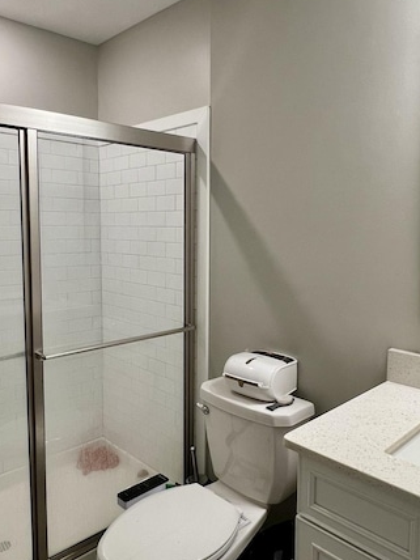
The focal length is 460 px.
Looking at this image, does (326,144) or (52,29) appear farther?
(52,29)

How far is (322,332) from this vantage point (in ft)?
5.42

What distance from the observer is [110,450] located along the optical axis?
2416 millimetres

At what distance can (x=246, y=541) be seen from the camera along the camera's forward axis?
1503mm

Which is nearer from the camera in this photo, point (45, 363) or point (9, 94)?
point (45, 363)

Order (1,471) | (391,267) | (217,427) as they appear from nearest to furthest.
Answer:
1. (391,267)
2. (217,427)
3. (1,471)

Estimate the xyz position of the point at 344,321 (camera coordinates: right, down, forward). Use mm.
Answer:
(462, 139, 1583)

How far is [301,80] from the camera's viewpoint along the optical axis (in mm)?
1631

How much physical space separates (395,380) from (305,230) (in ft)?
1.92

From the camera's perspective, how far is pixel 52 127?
1644 millimetres

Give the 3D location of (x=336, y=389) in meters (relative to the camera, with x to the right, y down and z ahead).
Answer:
(0.44, 0.38, 1.62)

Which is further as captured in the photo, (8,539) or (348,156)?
(8,539)

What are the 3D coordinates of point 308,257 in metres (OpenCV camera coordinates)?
(0.36, -0.09, 1.67)

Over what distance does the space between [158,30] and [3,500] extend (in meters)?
2.26

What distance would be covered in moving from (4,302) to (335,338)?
1311 mm

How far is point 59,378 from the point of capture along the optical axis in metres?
2.09

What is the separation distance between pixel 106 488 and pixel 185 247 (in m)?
1.23

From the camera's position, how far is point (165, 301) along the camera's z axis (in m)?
2.23

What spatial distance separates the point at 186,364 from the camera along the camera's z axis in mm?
2211

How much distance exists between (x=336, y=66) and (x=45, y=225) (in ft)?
4.11

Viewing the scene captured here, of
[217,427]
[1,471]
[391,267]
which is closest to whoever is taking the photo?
[391,267]

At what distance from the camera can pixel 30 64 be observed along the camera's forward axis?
91.2 inches

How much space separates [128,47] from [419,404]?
2141mm
